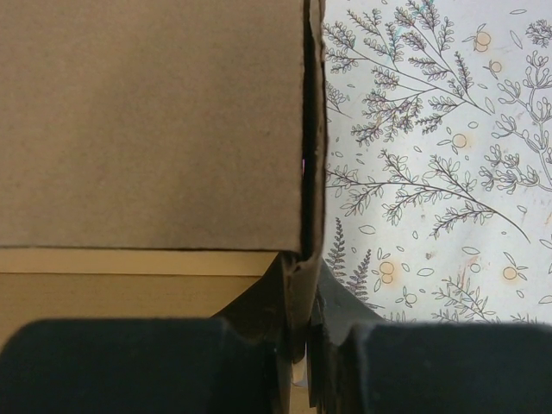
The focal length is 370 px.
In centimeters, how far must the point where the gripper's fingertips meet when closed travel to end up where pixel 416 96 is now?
14.8

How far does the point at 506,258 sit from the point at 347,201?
108mm

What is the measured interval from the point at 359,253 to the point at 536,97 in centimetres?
15.4

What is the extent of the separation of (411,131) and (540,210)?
3.80 inches

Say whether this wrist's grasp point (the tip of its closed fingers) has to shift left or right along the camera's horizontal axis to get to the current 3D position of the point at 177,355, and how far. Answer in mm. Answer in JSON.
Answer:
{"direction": "left", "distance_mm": 18}

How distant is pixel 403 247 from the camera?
22.9 centimetres

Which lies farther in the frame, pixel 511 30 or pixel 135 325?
pixel 511 30

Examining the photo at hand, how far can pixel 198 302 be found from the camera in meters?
0.201

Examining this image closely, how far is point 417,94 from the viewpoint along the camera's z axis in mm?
234

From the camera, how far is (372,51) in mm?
237

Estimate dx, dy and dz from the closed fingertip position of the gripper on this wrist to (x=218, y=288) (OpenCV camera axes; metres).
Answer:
(-0.040, 0.024, 0.054)

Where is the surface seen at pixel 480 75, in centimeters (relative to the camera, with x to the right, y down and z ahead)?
(13.3, -8.5, 23.2)

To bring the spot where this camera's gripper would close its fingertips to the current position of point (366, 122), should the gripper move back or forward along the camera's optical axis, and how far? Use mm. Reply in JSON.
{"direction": "forward", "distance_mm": 86}

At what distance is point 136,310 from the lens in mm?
206

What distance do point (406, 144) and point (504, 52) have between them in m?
0.089

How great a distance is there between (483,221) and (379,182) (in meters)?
0.071

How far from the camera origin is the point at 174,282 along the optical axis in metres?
0.208

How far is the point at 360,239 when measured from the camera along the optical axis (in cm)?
23.1

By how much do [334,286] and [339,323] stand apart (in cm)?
2.6

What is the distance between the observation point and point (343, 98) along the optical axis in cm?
23.6

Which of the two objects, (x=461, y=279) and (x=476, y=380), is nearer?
(x=476, y=380)

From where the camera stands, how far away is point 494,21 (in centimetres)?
23.4

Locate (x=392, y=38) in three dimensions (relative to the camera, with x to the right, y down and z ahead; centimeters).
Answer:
(7.5, -10.9, 23.7)

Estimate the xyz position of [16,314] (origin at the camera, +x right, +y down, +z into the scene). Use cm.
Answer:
(-13.6, 5.7, 20.4)

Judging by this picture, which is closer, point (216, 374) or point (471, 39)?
point (216, 374)
